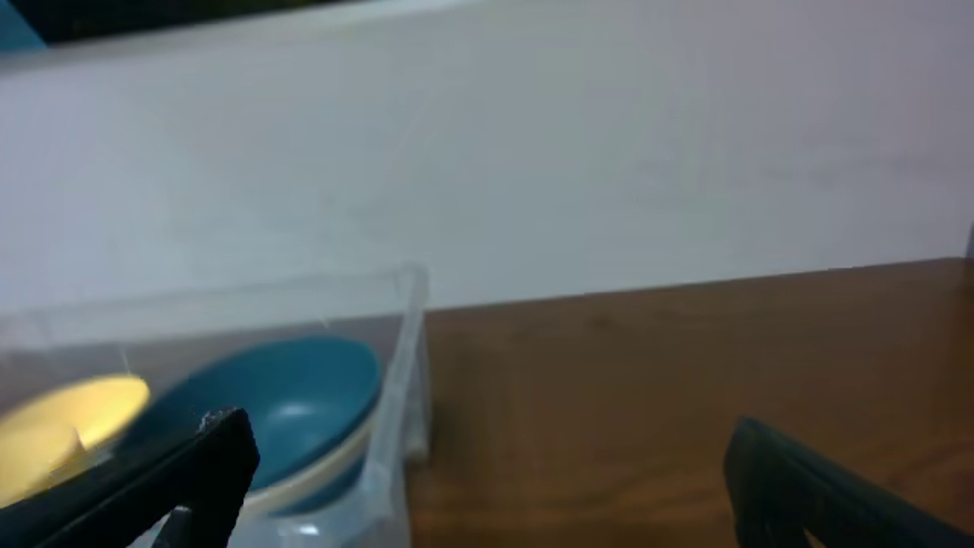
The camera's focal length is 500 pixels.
Measured from the camera, the blue bowl at (302, 381) is 40cm away.
To reach the blue bowl at (302, 381), the hand has to go left.
